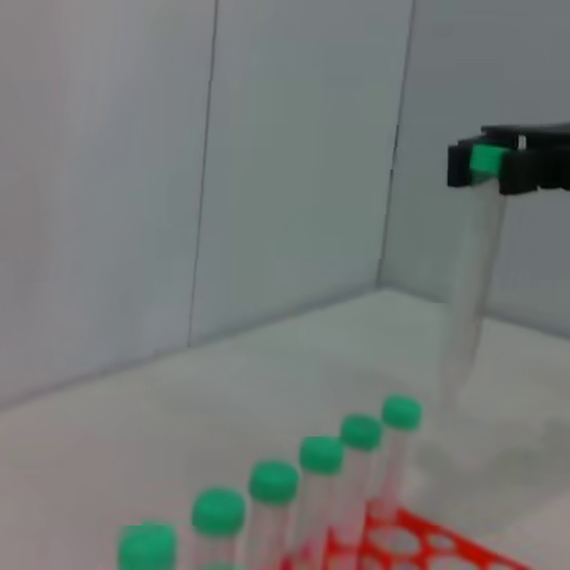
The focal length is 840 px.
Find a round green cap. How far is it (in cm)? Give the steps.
Position in the image: (218, 508)
Endpoints: (192, 512), (243, 512)
Span in the image = 243 - 192 = 51 px
Actual span ~ 2.1 cm
Depth = focal length * actual span / span in the image = 840 * 2.1 / 51 = 34.6 cm
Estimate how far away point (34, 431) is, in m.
0.62
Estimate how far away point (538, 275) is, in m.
1.01
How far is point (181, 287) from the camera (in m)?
0.79
